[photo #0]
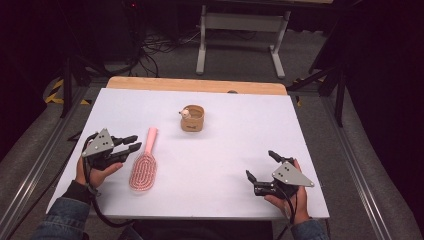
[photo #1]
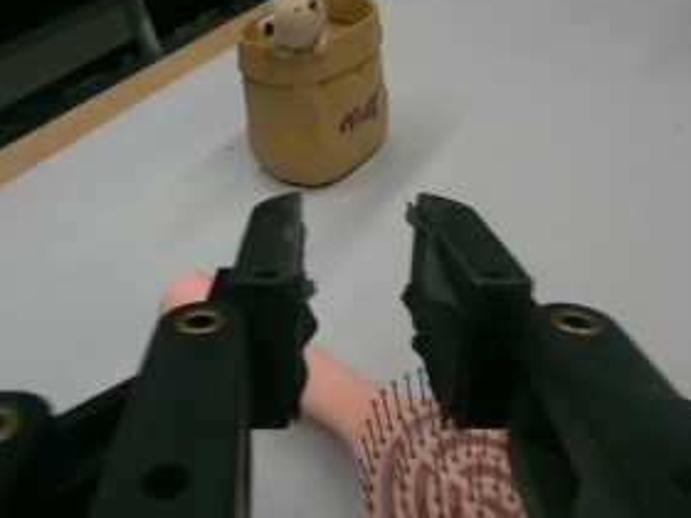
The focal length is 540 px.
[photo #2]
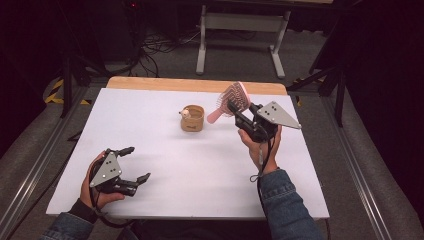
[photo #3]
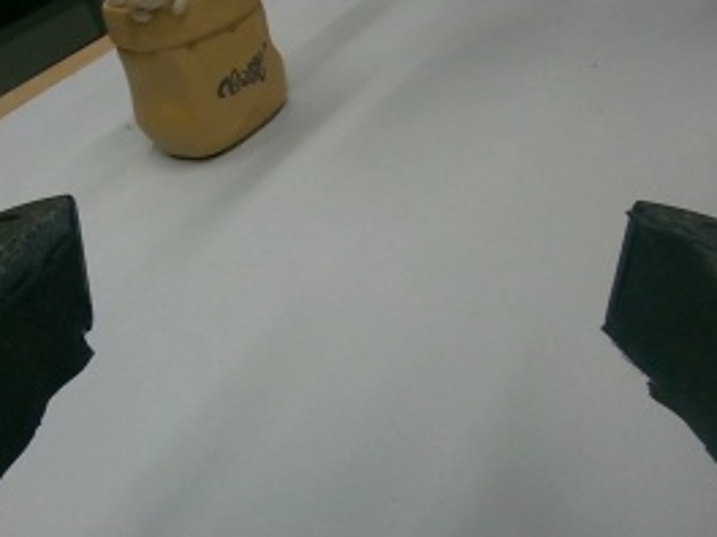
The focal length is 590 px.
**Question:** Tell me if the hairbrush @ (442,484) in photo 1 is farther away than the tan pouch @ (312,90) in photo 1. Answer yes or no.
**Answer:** No

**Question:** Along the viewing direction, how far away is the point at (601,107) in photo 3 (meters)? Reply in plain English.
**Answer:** The depth is 0.273 m.

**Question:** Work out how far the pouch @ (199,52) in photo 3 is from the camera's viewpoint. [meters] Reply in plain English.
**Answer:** The camera is 0.264 m from the pouch @ (199,52) in photo 3.

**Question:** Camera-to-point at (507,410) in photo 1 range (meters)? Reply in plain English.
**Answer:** 0.086 m, roughly.

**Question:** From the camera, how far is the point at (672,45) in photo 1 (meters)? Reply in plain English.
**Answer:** Approximately 0.370 m.

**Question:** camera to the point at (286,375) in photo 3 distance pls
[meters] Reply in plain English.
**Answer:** Depth: 0.193 m.

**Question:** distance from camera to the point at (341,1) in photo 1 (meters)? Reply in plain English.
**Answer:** Approximately 0.297 m.

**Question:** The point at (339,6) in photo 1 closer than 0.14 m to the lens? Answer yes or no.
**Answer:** No

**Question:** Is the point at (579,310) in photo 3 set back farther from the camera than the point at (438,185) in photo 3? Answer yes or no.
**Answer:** No

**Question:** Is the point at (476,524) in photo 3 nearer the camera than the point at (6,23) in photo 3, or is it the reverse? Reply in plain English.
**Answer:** It's the point at (476,524) in photo 3.

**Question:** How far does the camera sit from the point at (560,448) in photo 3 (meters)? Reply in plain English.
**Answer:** It's roughly 0.162 m from the lens.

